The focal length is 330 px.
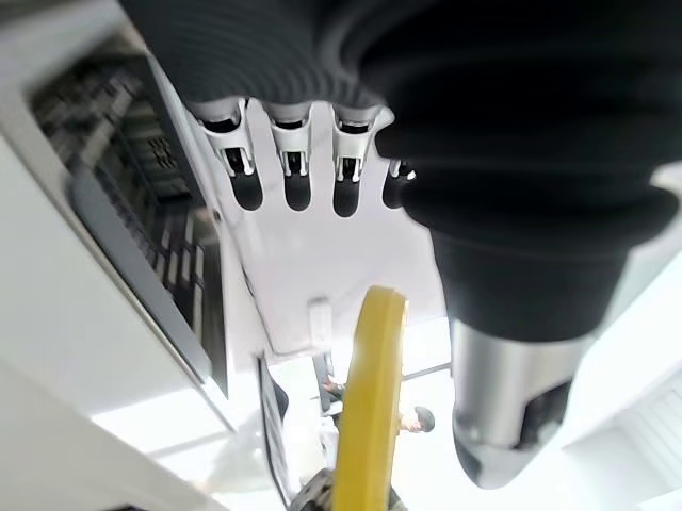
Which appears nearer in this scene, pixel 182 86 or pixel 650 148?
pixel 650 148

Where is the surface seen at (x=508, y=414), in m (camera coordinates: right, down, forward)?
(0.042, 0.036, 0.086)

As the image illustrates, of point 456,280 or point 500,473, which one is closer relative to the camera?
point 456,280

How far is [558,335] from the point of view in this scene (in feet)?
0.237

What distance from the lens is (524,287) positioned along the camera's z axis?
0.227 feet

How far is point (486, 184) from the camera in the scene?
0.063 m

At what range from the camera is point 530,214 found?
0.198 ft

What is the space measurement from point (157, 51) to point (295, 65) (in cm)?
3.1

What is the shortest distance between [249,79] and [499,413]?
102 mm

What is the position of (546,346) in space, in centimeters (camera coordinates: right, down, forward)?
(4.4, 1.6, 7.3)

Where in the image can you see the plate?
[368,410]

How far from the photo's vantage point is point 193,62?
7.3 cm

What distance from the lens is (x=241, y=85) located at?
0.079 meters

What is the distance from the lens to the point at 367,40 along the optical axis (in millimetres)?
59

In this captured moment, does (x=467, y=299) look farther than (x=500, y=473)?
No

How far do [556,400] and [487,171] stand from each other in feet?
0.197

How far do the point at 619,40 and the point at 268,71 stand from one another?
6.2cm

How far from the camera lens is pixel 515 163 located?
2.25 inches
